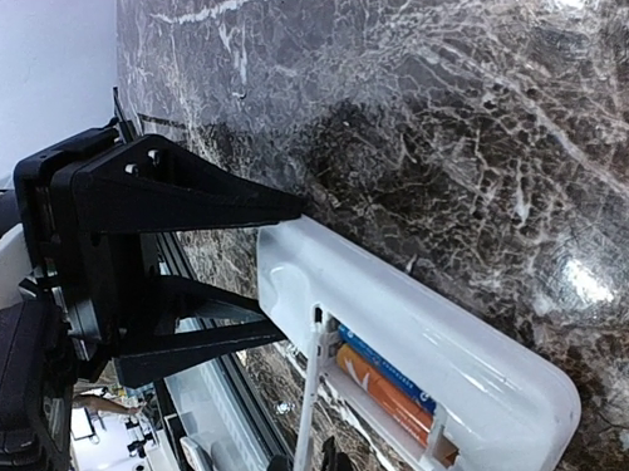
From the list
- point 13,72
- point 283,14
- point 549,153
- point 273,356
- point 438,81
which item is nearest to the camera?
point 549,153

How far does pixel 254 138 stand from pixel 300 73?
5.2 centimetres

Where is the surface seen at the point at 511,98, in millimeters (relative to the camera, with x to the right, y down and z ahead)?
(41, -29, 80)

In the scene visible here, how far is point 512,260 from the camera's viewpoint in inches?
3.49

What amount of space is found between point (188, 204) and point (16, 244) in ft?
0.21

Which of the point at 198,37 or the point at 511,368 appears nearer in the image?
the point at 511,368

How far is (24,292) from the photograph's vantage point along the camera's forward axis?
0.459 feet

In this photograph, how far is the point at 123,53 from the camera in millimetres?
493

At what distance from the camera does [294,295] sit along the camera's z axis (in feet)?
0.46

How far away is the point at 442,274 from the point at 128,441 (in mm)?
3831

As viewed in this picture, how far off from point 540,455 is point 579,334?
26 mm

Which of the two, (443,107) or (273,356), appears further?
(273,356)

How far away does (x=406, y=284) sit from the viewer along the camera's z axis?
111mm

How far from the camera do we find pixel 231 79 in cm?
20.1

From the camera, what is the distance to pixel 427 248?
0.368 feet

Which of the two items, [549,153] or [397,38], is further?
[397,38]

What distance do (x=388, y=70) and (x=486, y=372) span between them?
7.9 cm

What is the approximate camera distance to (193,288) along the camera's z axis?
195mm

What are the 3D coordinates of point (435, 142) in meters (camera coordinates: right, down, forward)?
(0.030, -0.023, 0.102)

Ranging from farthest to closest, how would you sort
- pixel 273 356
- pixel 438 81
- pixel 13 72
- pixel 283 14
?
pixel 13 72 → pixel 273 356 → pixel 283 14 → pixel 438 81

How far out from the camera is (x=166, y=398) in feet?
2.66

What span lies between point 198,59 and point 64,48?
477 mm

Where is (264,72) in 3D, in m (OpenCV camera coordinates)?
(-0.021, -0.068, 0.170)
